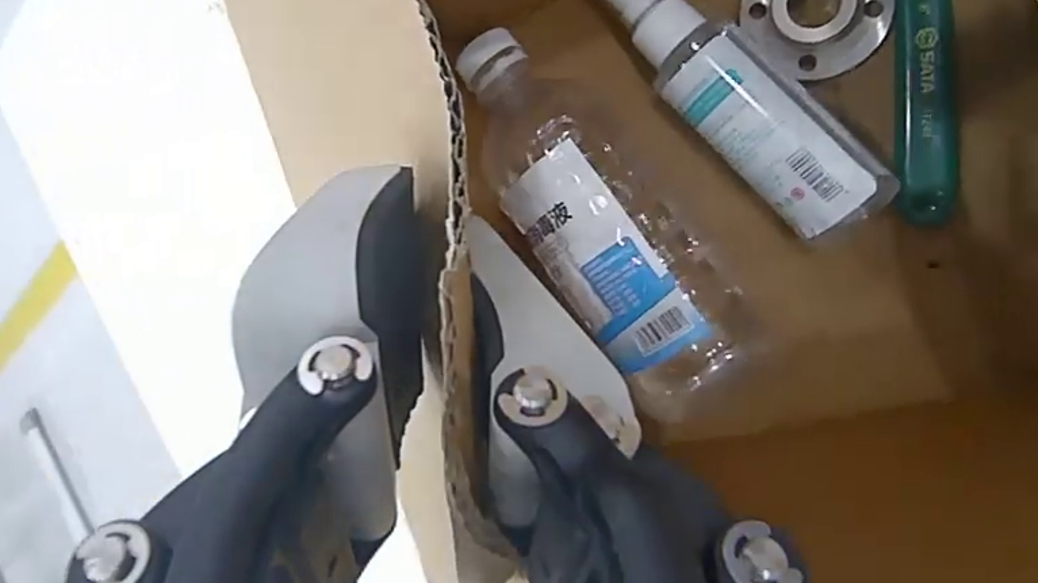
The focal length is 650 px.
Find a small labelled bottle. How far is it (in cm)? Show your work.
Pixel: (811, 169)
Endpoints: (700, 134), (768, 68)
Apparent size = √((768 − 700)² + (134 − 68)²) = 95 px
Physical size ≈ 3.4 cm
Distance from the camera = focal length × physical size / apparent size = 650 × 3.4 / 95 = 23.3 cm
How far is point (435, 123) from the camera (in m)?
0.112
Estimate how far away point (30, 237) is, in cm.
165.8
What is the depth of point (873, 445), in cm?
22.9
